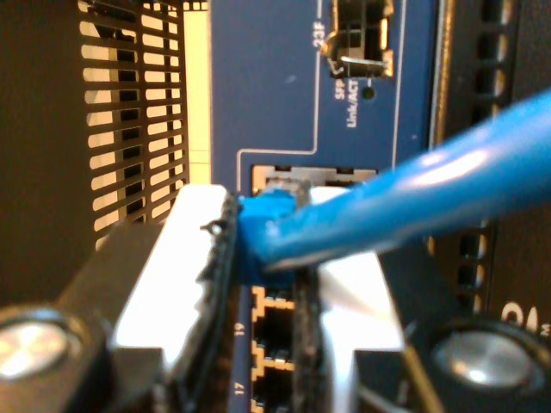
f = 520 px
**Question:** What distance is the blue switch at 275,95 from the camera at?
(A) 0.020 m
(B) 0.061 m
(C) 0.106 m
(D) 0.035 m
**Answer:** C

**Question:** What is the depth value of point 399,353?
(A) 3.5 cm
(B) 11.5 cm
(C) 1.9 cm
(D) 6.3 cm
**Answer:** D

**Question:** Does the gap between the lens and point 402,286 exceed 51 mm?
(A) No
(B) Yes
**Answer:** B

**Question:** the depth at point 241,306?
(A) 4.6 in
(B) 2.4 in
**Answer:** A

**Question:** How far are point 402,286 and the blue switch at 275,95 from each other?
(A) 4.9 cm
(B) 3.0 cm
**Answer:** A

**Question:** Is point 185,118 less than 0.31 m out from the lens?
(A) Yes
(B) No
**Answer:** B

